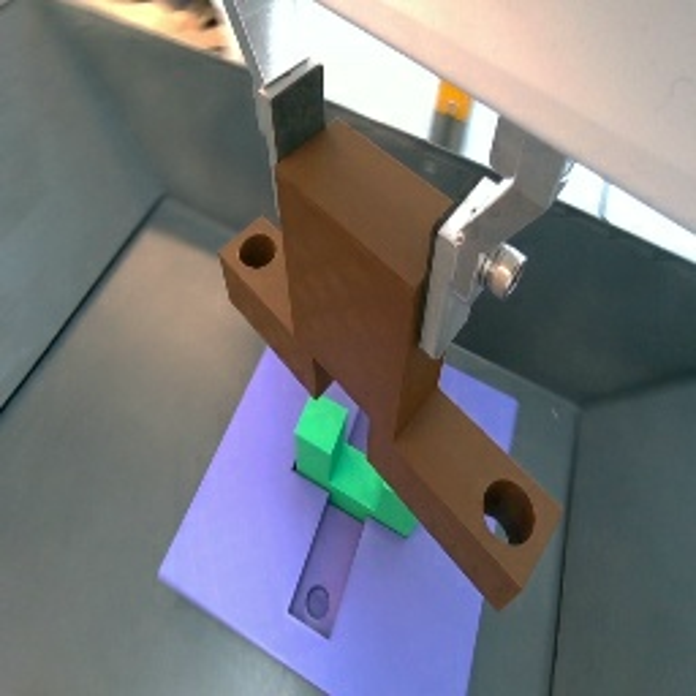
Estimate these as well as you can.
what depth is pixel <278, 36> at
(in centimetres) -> That's 13.0 centimetres.
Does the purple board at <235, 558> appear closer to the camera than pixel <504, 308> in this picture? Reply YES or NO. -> YES
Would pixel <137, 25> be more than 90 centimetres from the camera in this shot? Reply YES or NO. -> NO
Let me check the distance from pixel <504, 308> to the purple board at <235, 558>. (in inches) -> Just about 12.4 inches.
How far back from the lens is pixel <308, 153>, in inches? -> 5.6 inches, roughly.
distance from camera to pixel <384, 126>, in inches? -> Roughly 15.9 inches from the viewpoint.
